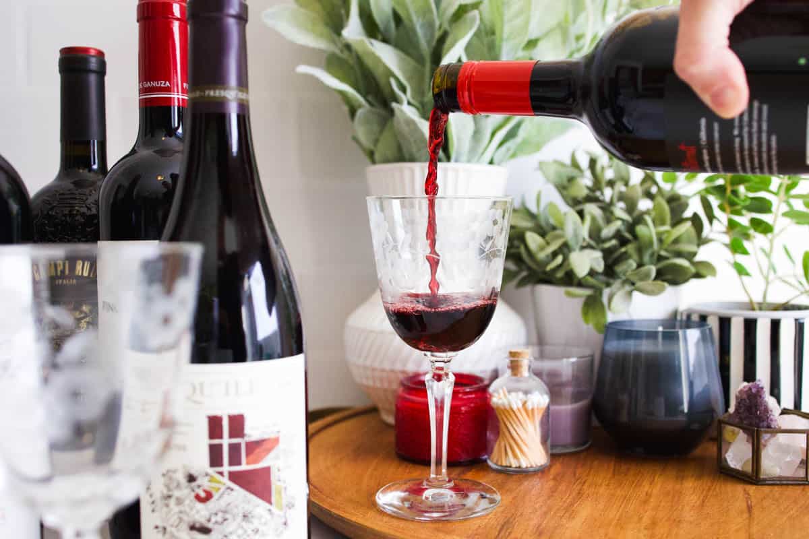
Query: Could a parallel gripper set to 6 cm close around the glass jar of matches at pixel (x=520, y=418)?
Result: yes
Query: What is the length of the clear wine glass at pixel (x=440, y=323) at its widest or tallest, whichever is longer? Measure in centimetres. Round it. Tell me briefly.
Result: I'd guess 19 cm.
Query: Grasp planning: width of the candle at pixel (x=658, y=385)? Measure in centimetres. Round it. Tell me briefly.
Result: 9 cm wide.
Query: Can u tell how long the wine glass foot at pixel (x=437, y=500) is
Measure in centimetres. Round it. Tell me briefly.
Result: Around 7 cm long.
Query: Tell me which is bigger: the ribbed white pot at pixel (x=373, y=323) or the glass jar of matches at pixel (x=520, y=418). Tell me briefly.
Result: The ribbed white pot is larger.
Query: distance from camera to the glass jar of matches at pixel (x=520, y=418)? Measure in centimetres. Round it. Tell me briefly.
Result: It's 76 cm away.
